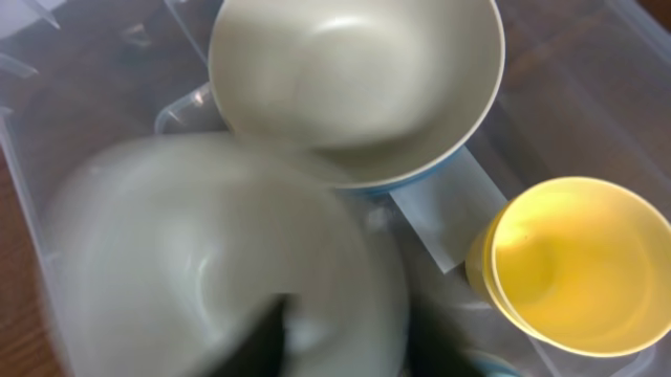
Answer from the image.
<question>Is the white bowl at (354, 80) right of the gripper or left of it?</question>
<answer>Right.</answer>
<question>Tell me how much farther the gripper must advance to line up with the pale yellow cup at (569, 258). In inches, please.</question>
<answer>3.7 in.</answer>
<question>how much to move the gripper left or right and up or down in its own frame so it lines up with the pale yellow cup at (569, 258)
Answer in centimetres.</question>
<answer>14.1 cm to the right, 5.5 cm down.</answer>
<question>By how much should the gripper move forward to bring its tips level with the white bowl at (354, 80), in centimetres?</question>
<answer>20.1 cm.</answer>
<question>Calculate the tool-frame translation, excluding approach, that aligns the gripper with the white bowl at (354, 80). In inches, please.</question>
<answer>0.5 in to the right, 1.3 in up.</answer>
